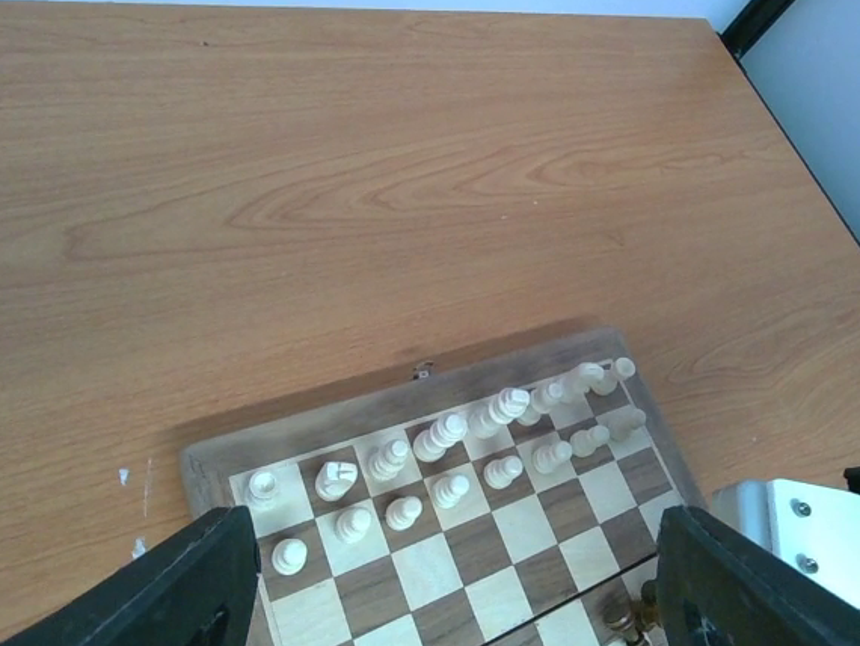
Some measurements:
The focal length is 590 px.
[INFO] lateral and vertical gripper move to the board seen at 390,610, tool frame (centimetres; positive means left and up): 3, -17
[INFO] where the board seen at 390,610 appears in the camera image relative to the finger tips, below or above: below
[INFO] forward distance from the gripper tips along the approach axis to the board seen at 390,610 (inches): 5
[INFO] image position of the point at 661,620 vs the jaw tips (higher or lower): lower
